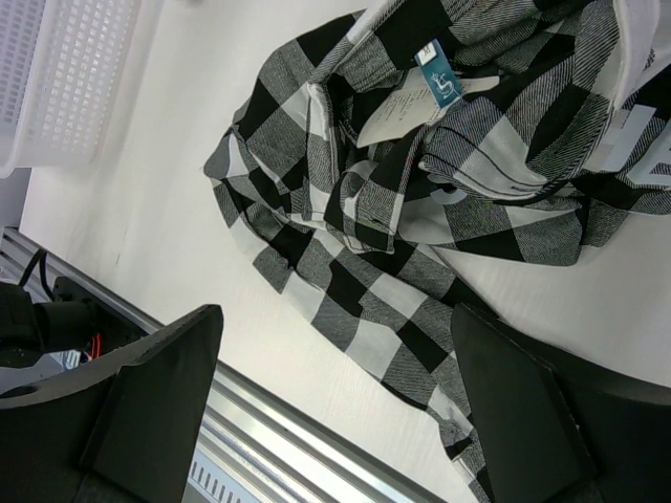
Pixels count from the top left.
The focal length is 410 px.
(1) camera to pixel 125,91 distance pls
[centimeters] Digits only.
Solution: 53.5
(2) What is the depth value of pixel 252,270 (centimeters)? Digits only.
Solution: 40.7
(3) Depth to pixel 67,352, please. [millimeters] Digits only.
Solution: 564
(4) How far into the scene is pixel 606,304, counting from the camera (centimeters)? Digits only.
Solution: 25.7
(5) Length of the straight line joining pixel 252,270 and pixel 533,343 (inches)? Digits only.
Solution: 13.1
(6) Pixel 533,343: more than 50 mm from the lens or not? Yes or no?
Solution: yes
